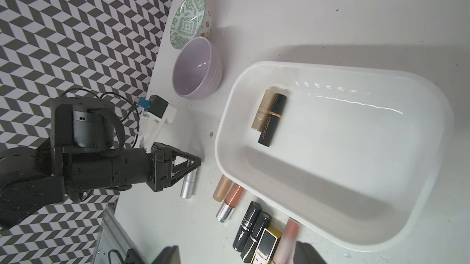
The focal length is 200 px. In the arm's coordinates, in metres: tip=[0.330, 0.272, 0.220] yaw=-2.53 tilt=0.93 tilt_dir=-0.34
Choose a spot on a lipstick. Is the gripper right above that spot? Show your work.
Lipstick: pixel (248, 223)
Spot straight below the gripper: (323, 217)
Offset right in the picture ≈ -0.107 m
Offset up in the picture ≈ -0.017 m
Picture right, in the arm's axes = (cos(yaw), sin(yaw)) = (cos(-2.53), sin(-2.53)) = (-0.819, -0.574)
Picture up, in the arm's axes = (-sin(yaw), cos(yaw)) = (0.574, -0.819)
Move = offset right × picture right + offset up × picture up = -0.107 × (-0.819, -0.574) + (-0.017) × (0.574, -0.819) = (0.078, 0.075) m
Target = tip + move = (0.330, 0.272) + (0.078, 0.075) = (0.408, 0.347) m
Length of the move = √(0.078² + 0.075²) = 0.108 m
Lined up (within 0.02 m)? 0.108 ≥ 0.02, so no
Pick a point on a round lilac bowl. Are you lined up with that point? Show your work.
Round lilac bowl: pixel (198, 67)
Spot straight below the gripper: (323, 217)
Offset right in the picture ≈ -0.224 m
Offset up in the picture ≈ 0.278 m
Picture right, in the arm's axes = (cos(yaw), sin(yaw)) = (cos(-2.53), sin(-2.53)) = (-0.819, -0.574)
Picture up, in the arm's axes = (-sin(yaw), cos(yaw)) = (0.574, -0.819)
Move = offset right × picture right + offset up × picture up = -0.224 × (-0.819, -0.574) + 0.278 × (0.574, -0.819) = (0.343, -0.099) m
Target = tip + move = (0.330, 0.272) + (0.343, -0.099) = (0.673, 0.173) m
Length of the move = √(0.343² + (-0.099)²) = 0.357 m
Lined up (within 0.02 m)? 0.357 ≥ 0.02, so no
